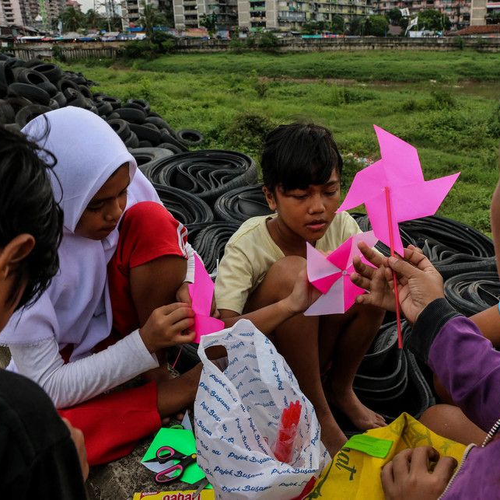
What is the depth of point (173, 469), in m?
1.681
